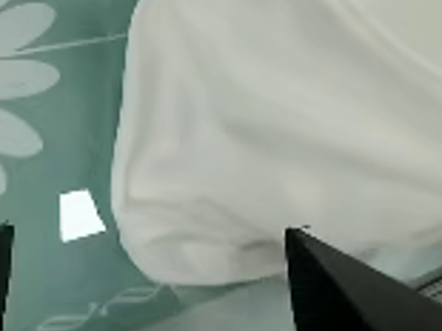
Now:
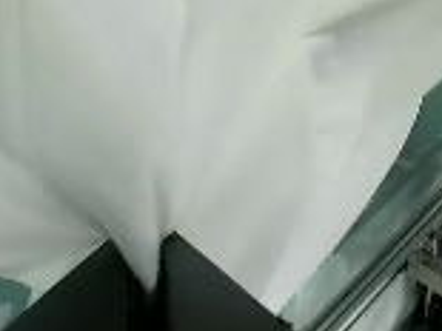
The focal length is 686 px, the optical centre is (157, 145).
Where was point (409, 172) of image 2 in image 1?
out of view
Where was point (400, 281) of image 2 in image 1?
out of view
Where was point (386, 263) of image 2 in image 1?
out of view
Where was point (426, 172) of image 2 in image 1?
out of view
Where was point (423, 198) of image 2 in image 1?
out of view
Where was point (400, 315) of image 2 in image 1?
out of view
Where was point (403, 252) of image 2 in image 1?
out of view
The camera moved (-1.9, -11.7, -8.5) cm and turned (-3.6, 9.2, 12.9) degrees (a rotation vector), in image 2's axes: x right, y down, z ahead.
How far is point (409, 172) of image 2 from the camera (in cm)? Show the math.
Same point in image 1: out of view, so can't triangulate
Depth by eye ≈ 59.1 cm
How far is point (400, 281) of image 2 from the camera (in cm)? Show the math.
Same point in image 1: out of view, so can't triangulate
Depth by eye ≈ 61.7 cm
